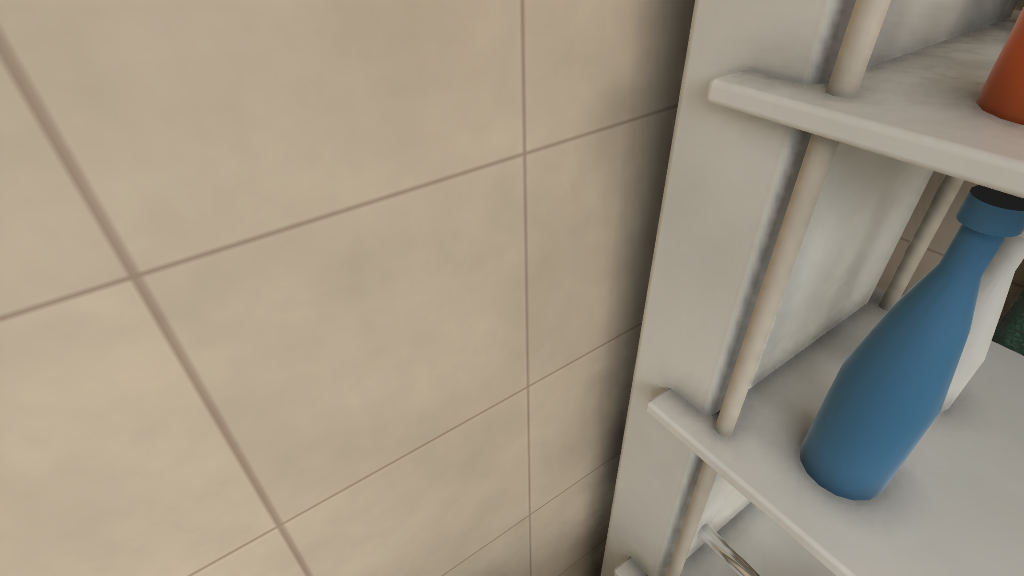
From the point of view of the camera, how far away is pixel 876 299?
0.756m

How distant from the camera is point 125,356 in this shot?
0.347 m

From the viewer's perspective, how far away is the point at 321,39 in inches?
12.64

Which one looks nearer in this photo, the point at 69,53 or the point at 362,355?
the point at 69,53

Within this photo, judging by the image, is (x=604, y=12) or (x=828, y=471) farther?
(x=828, y=471)

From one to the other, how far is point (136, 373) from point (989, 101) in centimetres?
57.7

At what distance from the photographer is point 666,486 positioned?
72.5cm

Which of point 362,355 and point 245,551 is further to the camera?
point 245,551

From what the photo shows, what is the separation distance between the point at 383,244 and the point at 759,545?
0.868 meters

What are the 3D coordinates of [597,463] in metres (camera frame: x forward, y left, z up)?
(0.877, -0.144, -0.295)

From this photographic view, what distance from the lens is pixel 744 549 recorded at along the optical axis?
0.902 m

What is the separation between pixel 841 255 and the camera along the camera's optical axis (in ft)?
1.924

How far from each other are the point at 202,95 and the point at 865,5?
0.401 meters

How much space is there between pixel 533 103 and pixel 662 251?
0.222 m

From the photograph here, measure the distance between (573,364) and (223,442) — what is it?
1.327ft

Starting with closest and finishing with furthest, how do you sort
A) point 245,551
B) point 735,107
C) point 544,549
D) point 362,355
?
point 735,107 → point 362,355 → point 245,551 → point 544,549

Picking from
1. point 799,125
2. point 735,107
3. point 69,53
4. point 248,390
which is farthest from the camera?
point 248,390

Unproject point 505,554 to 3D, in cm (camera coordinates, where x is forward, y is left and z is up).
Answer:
(84.4, 1.0, -43.1)

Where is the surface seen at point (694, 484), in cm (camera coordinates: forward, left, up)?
(69.8, -24.4, -26.3)

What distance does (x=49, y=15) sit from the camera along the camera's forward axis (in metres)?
0.249

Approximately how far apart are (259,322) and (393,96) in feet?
0.634

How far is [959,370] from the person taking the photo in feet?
1.818

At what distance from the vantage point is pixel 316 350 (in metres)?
0.433
